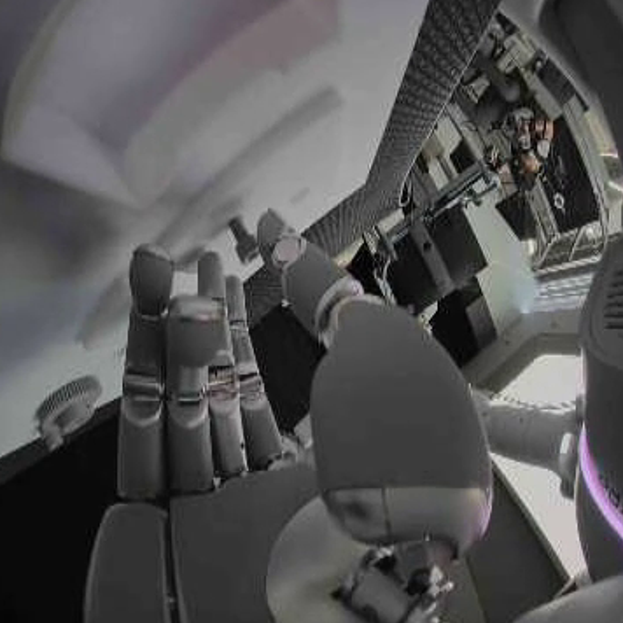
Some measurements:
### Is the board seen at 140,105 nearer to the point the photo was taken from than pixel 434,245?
yes

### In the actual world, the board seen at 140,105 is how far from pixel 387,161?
Around 10.3in, point to point.

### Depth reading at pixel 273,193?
That's 5.3in.

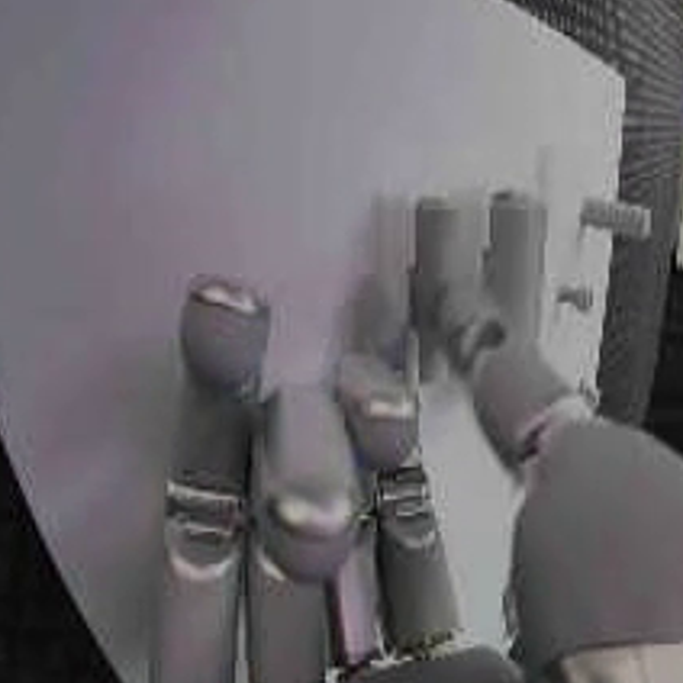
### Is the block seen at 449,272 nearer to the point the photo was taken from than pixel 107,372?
no

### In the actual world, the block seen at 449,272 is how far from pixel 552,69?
Around 5.6in, point to point.

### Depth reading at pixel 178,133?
That's 3.8in.

